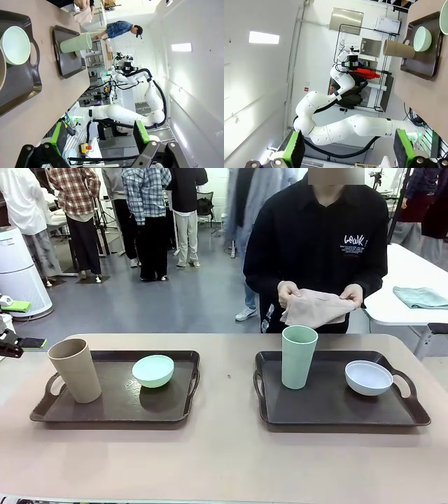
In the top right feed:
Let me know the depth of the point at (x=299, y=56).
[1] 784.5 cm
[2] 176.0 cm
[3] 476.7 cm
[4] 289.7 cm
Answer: 3
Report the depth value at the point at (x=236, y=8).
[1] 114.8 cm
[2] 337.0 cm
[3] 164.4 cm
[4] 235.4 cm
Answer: 3
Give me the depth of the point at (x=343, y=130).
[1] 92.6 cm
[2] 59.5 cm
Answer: 1
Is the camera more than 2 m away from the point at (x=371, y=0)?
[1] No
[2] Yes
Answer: 2
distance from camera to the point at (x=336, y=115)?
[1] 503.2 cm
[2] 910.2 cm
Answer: 1
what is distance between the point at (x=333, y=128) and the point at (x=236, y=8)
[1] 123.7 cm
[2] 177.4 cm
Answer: 2
